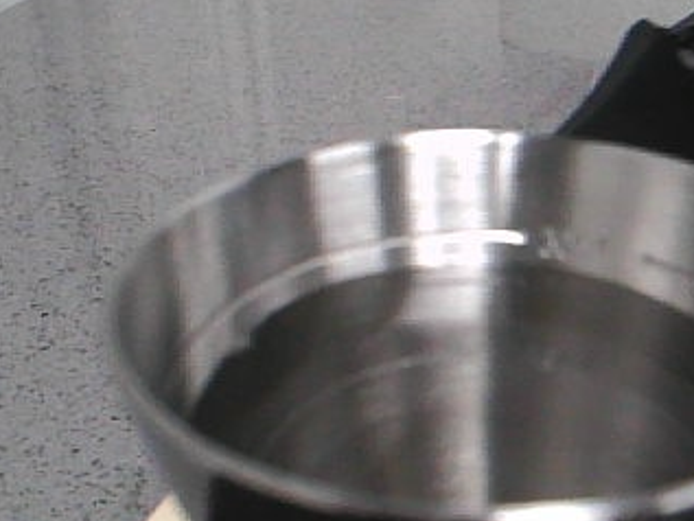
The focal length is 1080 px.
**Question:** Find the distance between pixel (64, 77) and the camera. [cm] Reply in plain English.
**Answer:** The range from the camera to pixel (64, 77) is 58.5 cm.

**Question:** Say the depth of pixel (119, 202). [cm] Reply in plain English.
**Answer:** Pixel (119, 202) is at a depth of 46.5 cm.

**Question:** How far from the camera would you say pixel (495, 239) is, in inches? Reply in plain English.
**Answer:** From the viewpoint of this photo, pixel (495, 239) is 4.9 in away.

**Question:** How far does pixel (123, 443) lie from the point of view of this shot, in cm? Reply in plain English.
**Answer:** Pixel (123, 443) is at a depth of 33.5 cm.

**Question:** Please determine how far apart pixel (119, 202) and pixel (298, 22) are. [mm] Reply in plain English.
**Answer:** The actual distance between pixel (119, 202) and pixel (298, 22) is close to 227 mm.

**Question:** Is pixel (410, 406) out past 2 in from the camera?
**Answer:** Yep

